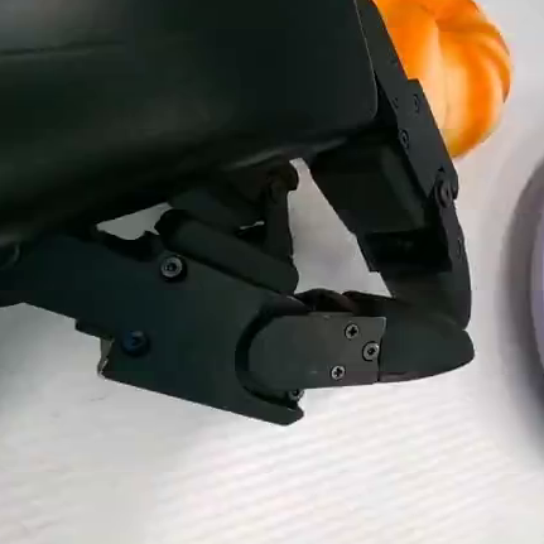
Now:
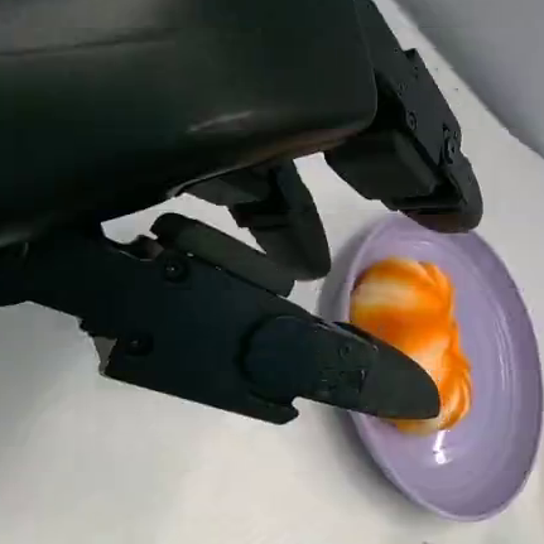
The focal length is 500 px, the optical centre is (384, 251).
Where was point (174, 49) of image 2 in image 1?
on the gripper
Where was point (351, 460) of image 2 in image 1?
[529, 402]
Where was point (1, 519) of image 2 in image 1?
hidden
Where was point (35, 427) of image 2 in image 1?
hidden
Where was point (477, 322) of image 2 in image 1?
out of view
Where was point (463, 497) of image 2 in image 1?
out of view
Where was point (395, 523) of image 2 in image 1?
out of view
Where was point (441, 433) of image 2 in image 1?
out of view
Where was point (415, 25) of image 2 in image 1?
out of view
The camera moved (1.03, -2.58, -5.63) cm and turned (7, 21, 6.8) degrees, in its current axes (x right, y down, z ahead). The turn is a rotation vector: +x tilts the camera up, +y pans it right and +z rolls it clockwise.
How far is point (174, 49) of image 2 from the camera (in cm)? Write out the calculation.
In image 1: it moves with the camera, so can't triangulate
Depth by eye ≈ 6.2 cm
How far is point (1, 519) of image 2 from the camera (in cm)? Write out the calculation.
In image 1: hidden, so can't triangulate
Depth by eye ≈ 17.2 cm
